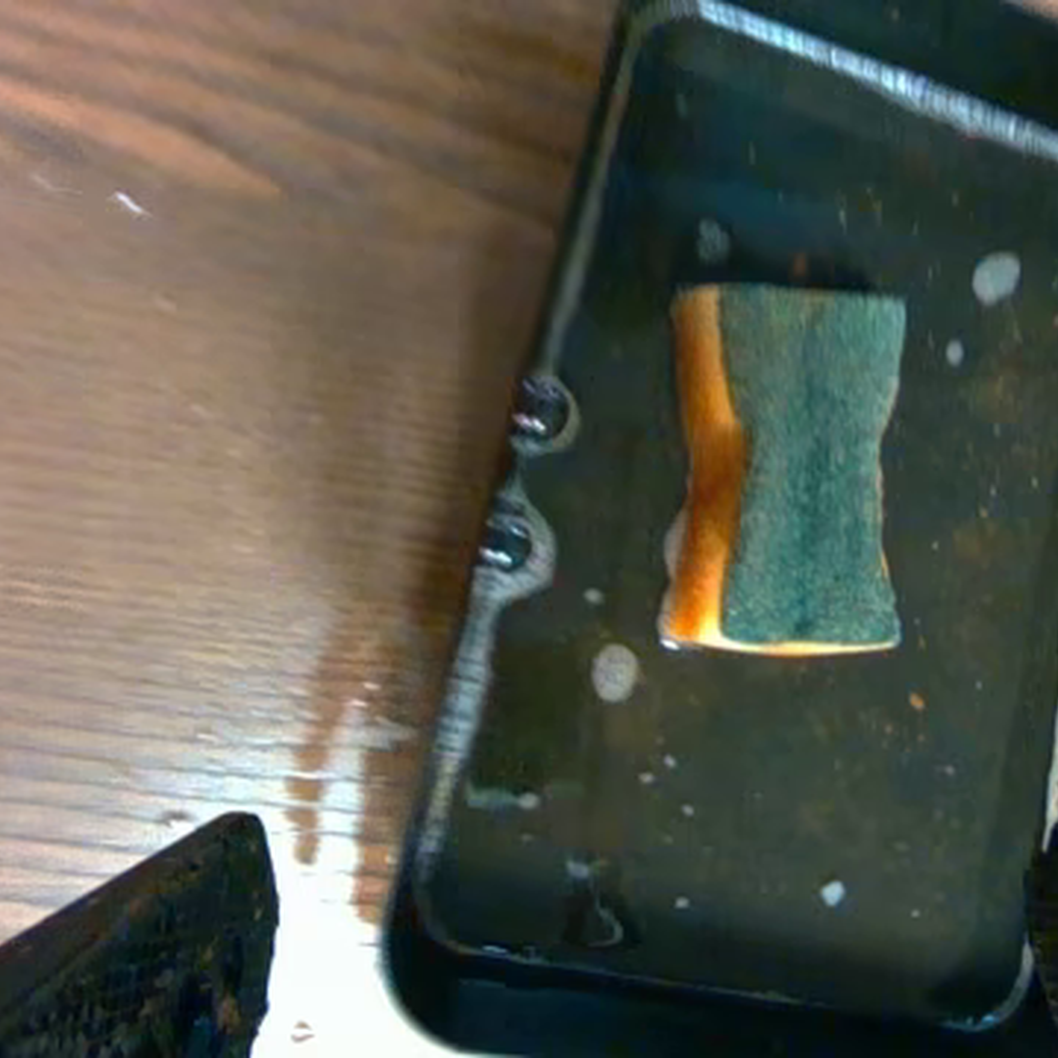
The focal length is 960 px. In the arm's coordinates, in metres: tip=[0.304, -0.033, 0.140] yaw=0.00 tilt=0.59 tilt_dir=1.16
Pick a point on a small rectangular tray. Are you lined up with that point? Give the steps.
Small rectangular tray: pixel (747, 836)
Spot straight below the gripper: (497, 708)
Offset right in the picture ≈ 0.065 m
Offset up in the picture ≈ -0.034 m
Picture right, in the arm's axes = (cos(yaw), sin(yaw)) = (cos(0.00), sin(0.00)) = (1.000, 0.000)
Picture up, in the arm's axes = (-sin(yaw), cos(yaw)) = (0.000, 1.000)
Move = offset right * picture right + offset up * picture up = 0.065 * (1.000, 0.000) + (-0.034) * (0.000, 1.000) = (0.065, -0.034) m
Goal = tip + move = (0.304, -0.033) + (0.065, -0.034) = (0.369, -0.067) m
Distance to move = sqrt(0.065^2 + (-0.034)^2) = 0.073 m
Lined up (within 0.02 m)? 0.073 >= 0.02, so no
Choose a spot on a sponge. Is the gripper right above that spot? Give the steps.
Sponge: pixel (786, 354)
Spot straight below the gripper: (497, 708)
Offset right in the picture ≈ 0.065 m
Offset up in the picture ≈ 0.087 m
Picture right, in the arm's axes = (cos(yaw), sin(yaw)) = (cos(0.00), sin(0.00)) = (1.000, 0.000)
Picture up, in the arm's axes = (-sin(yaw), cos(yaw)) = (0.000, 1.000)
Move = offset right * picture right + offset up * picture up = 0.065 * (1.000, 0.000) + 0.087 * (0.000, 1.000) = (0.065, 0.087) m
Goal = tip + move = (0.304, -0.033) + (0.065, 0.087) = (0.369, 0.054) m
Distance to move = sqrt(0.065^2 + 0.087^2) = 0.109 m
Lined up (within 0.02 m)? 0.109 >= 0.02, so no
